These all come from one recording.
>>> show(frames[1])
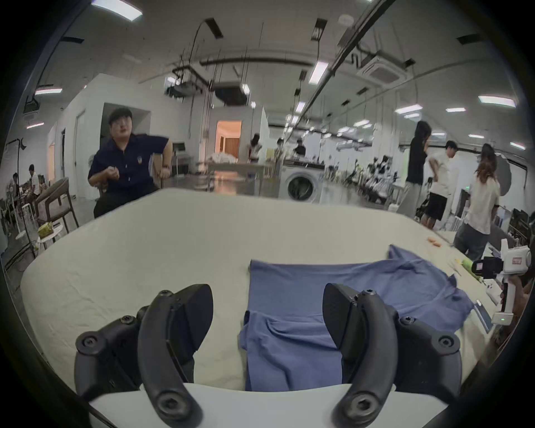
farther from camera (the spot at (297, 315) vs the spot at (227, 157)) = The spot at (227, 157)
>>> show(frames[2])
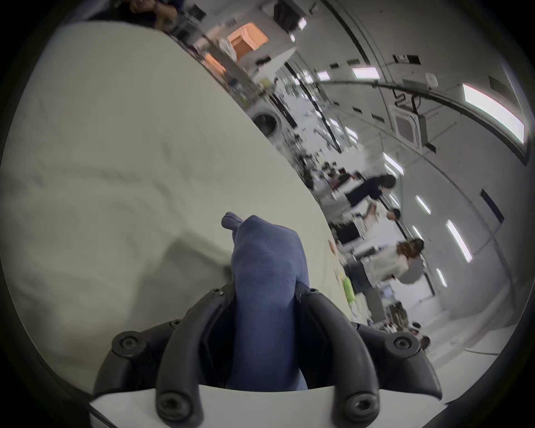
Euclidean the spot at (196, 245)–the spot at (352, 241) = 296 cm
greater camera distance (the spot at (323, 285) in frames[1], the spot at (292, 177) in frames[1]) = The spot at (292, 177) in frames[1]
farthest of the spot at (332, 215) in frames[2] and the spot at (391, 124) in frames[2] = The spot at (391, 124) in frames[2]
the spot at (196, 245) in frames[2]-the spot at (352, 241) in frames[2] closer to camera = The spot at (196, 245) in frames[2]
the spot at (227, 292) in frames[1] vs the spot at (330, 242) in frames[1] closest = The spot at (227, 292) in frames[1]
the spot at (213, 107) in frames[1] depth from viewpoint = 574 cm
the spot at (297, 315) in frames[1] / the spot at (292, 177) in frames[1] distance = 195 cm
